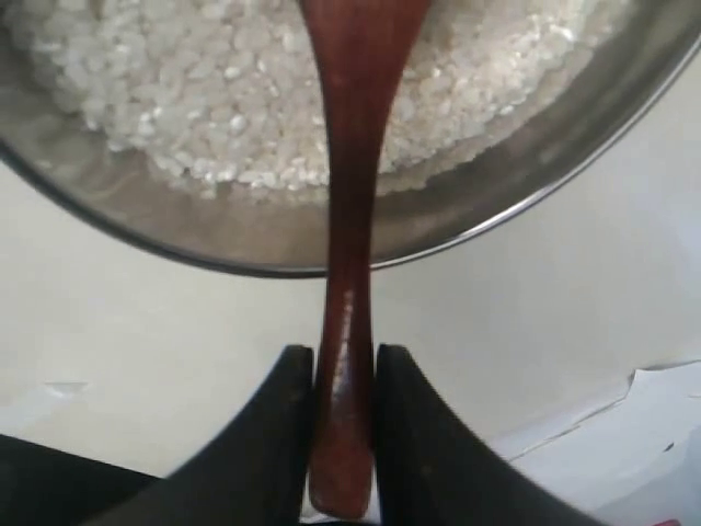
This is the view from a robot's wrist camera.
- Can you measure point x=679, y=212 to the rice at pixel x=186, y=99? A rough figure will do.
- About 0.25 m
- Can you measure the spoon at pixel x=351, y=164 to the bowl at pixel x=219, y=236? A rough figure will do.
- About 0.05 m
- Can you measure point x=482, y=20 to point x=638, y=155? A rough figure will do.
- About 0.15 m
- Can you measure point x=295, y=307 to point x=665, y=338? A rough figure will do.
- About 0.28 m
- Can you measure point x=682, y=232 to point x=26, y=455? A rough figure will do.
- About 0.36 m
